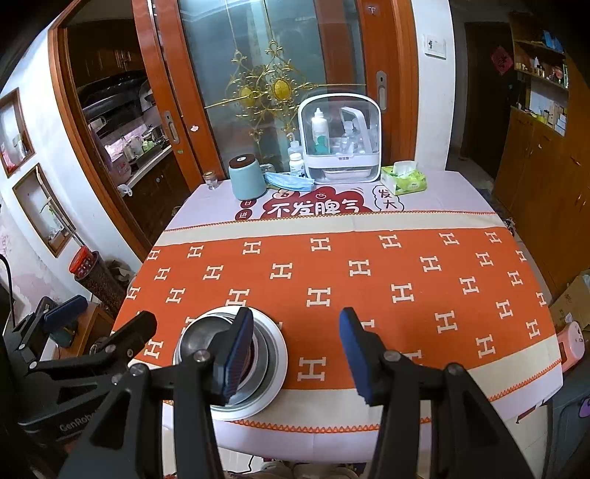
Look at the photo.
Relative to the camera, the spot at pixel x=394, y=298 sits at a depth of 41.9 cm.
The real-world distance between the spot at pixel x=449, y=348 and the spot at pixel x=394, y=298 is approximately 15.7 cm.
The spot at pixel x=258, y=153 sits 87.1 cm from the camera.
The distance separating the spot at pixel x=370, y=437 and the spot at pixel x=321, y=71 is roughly 99.2 cm.
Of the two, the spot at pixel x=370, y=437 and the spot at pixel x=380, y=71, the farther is the spot at pixel x=380, y=71.
